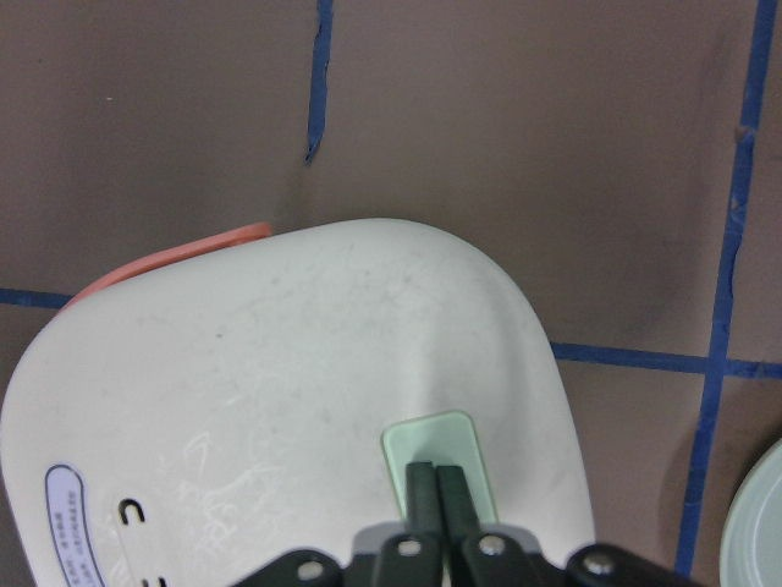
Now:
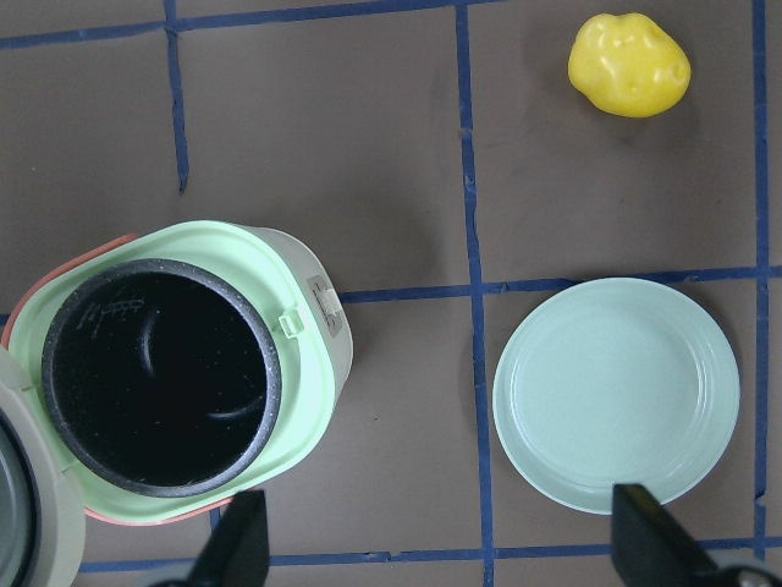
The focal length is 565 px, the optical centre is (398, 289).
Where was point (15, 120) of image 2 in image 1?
[93, 28]
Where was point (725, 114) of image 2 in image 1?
out of view
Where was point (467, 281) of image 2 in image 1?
[704, 353]
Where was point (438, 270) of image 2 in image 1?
[663, 330]
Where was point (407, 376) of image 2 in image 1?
[587, 471]
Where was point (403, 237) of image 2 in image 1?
[620, 274]
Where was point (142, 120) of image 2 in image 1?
[269, 51]
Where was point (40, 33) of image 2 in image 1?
out of view
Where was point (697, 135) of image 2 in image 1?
out of view
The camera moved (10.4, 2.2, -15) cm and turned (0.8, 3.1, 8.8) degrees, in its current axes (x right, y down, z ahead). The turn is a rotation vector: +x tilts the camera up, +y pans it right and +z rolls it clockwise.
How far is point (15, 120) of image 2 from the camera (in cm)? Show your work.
In image 1: (93, 28)
Lens distortion: small
Without the rotation = (93, 28) rotated by (-0.8, -3.1, -8.8) degrees = (17, 82)
Parallax in y = 82 - 120 = -38 px
Pixels from centre = 82 - 289 = -207 px
Depth = (focal length · move down - pixels from centre · move ahead) / parallax = (565 · 2.2 - (-207) · (-15)) / (-38) = (1243 - 3105) / (-38) = -1862 / (-38) = 49.0 cm
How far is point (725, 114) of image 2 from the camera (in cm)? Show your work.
In image 1: out of view, so can't triangulate
Depth ≈ 45.9 cm
